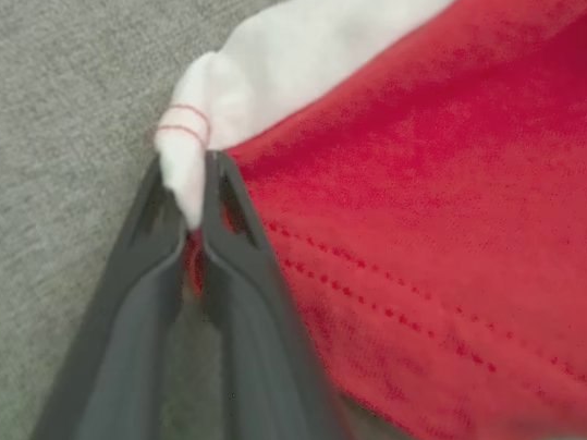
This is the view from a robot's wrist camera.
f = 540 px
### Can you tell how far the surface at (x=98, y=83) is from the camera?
approx. 0.090 m

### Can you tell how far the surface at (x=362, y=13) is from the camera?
approx. 0.107 m

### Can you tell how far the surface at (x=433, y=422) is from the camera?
approx. 0.095 m

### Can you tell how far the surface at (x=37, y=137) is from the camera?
approx. 0.083 m

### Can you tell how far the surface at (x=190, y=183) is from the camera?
approx. 0.086 m

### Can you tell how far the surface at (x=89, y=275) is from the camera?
approx. 0.081 m

